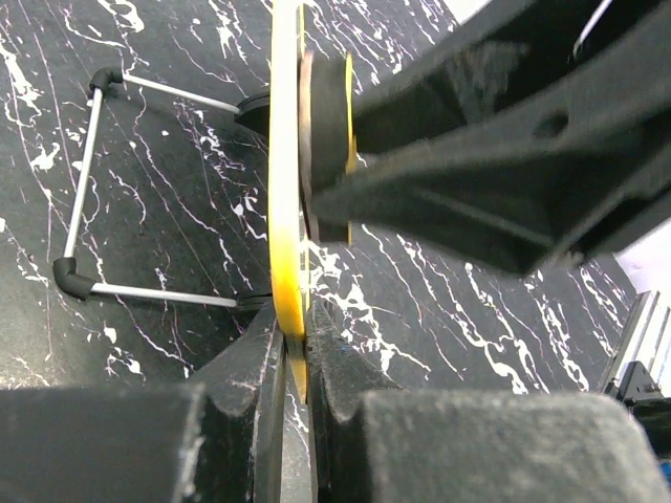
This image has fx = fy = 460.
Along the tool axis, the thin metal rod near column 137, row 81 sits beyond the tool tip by twenty-two centimetres.
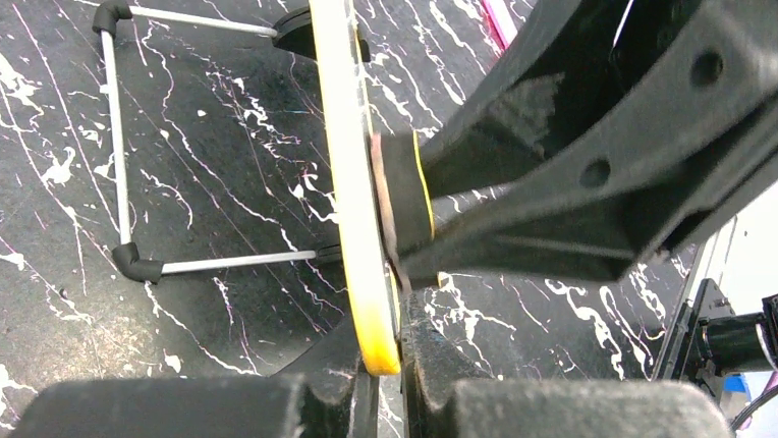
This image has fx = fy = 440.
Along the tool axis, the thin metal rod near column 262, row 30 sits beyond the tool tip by twenty-three centimetres.
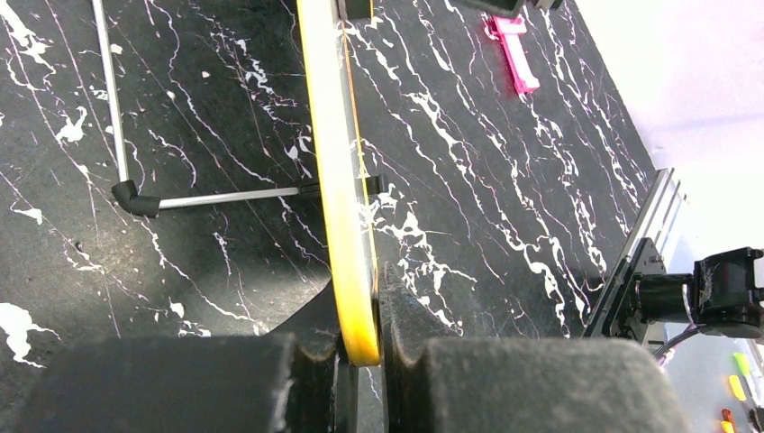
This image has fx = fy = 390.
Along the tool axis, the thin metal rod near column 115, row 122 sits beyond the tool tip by ten centimetres.
